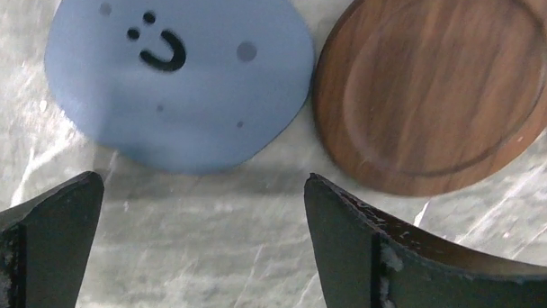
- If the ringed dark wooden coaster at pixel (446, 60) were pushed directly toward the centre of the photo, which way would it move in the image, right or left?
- Left.
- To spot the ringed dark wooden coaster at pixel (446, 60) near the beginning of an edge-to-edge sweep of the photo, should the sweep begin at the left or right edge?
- Right.
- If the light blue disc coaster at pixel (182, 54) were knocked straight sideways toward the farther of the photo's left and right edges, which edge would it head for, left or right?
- Right.
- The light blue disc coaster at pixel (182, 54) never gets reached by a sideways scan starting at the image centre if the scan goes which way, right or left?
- Right.
